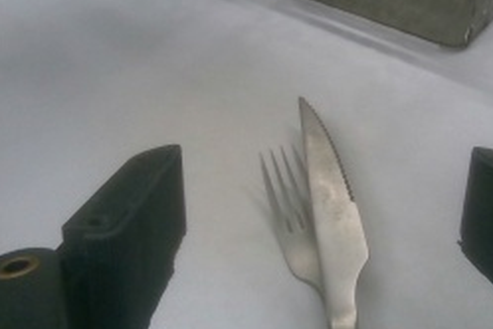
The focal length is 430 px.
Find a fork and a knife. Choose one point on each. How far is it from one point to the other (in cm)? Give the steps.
Fork: pixel (290, 205), depth ~ 21.2 cm
Knife: pixel (339, 228), depth ~ 18.1 cm
Gap across the image ~ 2.1 cm
Depth gap = 21.2 - 18.1 = 3.1 cm
Total distance = sqrt(gap across the image**2 + depth gap**2) = sqrt(2.1**2 + 3.1**2) = 3.7 cm
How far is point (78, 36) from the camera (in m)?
0.356
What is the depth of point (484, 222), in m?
0.092
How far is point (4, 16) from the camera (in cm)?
40.2
